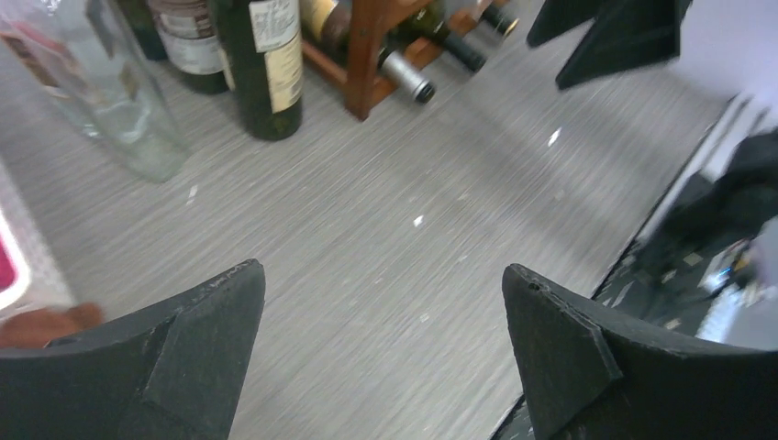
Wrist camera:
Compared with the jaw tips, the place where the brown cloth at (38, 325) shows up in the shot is lower.
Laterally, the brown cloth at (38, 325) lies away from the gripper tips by 263 millimeters left.
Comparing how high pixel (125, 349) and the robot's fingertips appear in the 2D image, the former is lower.
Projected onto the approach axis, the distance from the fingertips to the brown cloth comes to 49 millimeters.
